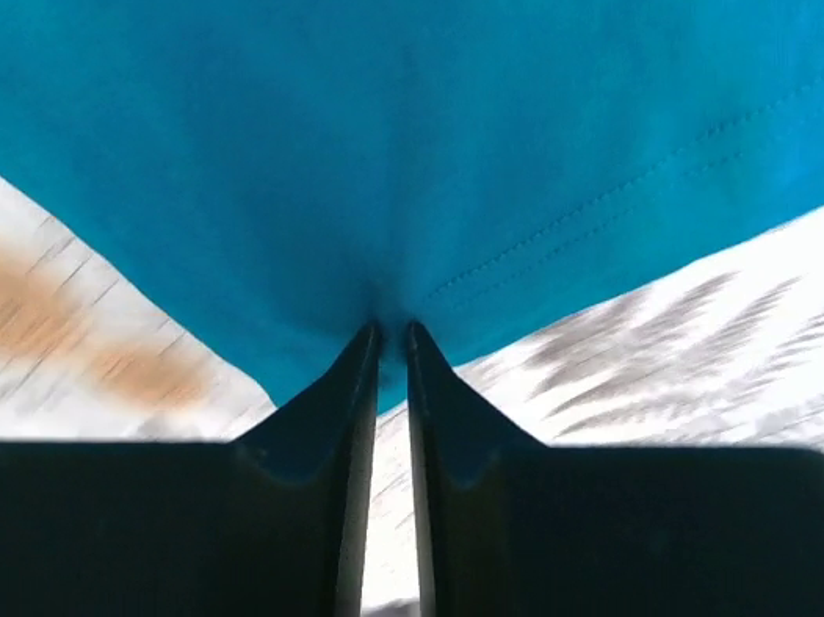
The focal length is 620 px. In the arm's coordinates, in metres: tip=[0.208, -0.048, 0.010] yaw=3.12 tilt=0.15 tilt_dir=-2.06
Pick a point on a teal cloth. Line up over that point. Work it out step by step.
Teal cloth: at (473, 99)
Where the gripper would land: (389, 320)
Error right in the image ~ 0.017 m
Error up in the image ~ 0.056 m
Image right, in the arm's axes = (cos(yaw), sin(yaw)) = (cos(3.12), sin(3.12)) = (-1.000, 0.022)
Image up, in the arm's axes = (-sin(yaw), cos(yaw)) = (-0.022, -1.000)
Move = error right * image right + error up * image up = 0.017 * (-1.000, 0.022) + 0.056 * (-0.022, -1.000) = (-0.018, -0.056) m
Goal = tip + move = (0.208, -0.048) + (-0.018, -0.056) = (0.190, -0.104) m
Length of the move = sqrt((-0.018)**2 + (-0.056)**2) = 0.059 m
Lined up to begin with (within 0.02 m)? 0.059 >= 0.02, so no
